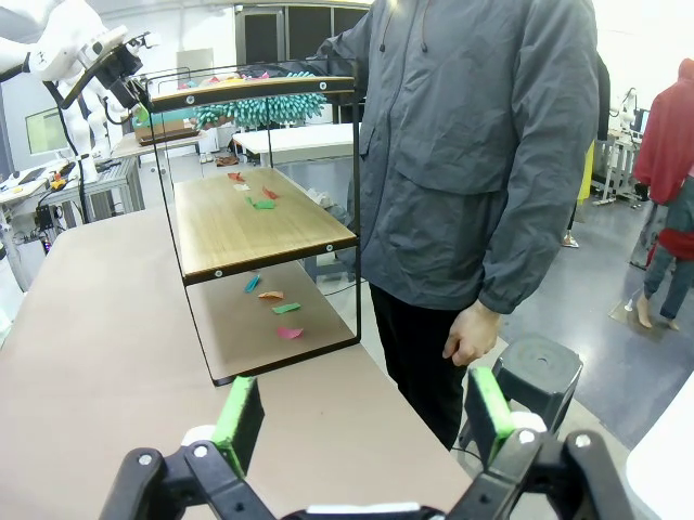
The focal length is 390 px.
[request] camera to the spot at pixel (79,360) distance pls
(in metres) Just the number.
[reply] 0.485
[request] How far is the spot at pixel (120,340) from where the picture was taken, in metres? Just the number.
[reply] 0.532
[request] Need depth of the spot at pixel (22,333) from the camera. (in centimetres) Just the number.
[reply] 53.2
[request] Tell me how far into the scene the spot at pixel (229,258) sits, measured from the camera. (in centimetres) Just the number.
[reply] 41.4
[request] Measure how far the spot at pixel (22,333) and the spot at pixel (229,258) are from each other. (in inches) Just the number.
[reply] 19.7
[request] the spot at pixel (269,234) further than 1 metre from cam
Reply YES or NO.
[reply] NO
